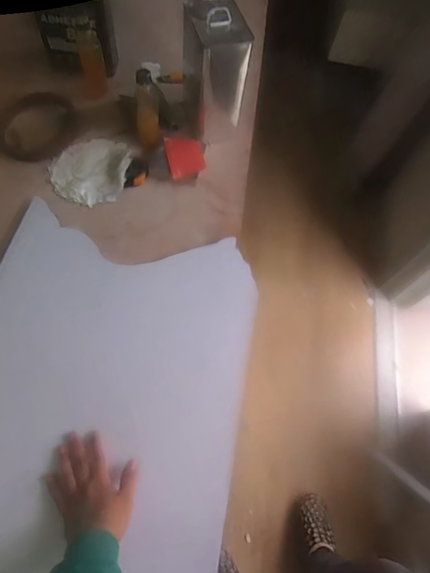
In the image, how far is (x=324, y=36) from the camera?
185.0 centimetres

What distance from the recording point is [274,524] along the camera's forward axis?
1.138 m

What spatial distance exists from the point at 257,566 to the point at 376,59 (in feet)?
6.334

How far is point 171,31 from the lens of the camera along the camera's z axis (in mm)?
1131

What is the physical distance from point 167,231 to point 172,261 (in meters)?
0.075

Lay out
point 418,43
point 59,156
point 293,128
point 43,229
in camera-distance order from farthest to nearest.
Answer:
point 293,128, point 418,43, point 59,156, point 43,229

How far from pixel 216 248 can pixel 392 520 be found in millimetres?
915

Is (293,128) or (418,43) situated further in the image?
(293,128)

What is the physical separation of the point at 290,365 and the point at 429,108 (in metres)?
1.027

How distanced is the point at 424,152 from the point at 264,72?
1034 millimetres

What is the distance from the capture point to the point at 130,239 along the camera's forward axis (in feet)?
2.643

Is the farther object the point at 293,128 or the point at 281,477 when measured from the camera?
the point at 293,128

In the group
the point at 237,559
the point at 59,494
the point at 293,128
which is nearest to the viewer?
the point at 59,494

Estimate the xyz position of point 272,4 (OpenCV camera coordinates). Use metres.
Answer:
(0.292, -1.431, 2.004)

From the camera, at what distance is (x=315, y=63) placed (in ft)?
6.298

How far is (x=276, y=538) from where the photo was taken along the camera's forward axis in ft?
3.682

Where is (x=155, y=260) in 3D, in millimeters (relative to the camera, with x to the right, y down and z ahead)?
(-120, -52, 793)

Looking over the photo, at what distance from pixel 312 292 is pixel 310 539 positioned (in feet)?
2.559

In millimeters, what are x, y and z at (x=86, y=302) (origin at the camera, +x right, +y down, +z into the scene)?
(-244, 31, 739)

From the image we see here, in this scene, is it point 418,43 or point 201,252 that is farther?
point 418,43

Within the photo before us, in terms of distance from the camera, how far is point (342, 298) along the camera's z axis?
1.473 metres

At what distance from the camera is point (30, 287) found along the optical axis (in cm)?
70.2

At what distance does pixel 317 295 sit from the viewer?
1.457 metres
